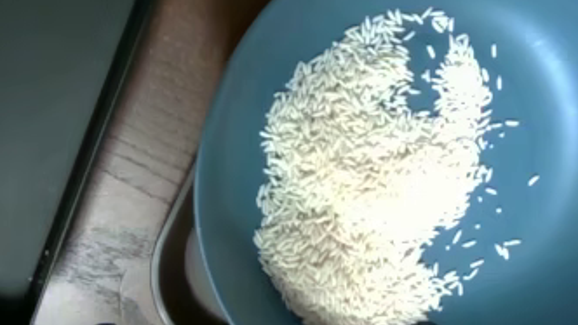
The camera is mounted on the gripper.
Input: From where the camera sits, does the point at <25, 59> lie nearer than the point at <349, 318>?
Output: yep
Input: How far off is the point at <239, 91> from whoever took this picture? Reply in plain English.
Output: I'd say 0.212 m.
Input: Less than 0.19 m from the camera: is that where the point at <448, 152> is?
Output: nope
